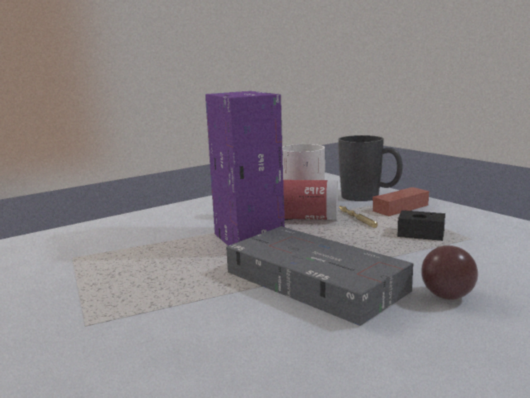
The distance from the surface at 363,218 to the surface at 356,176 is 129 mm.
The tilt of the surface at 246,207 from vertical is 0°.
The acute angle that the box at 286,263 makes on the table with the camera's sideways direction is 45°.
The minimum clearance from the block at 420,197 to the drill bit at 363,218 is 37 mm.
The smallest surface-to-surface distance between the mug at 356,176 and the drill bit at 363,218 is 57 mm.
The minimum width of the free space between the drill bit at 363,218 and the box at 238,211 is 145 mm.
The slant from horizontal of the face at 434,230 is 90°.
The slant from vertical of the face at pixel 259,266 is 0°.
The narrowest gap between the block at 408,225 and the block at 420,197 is 56 mm.
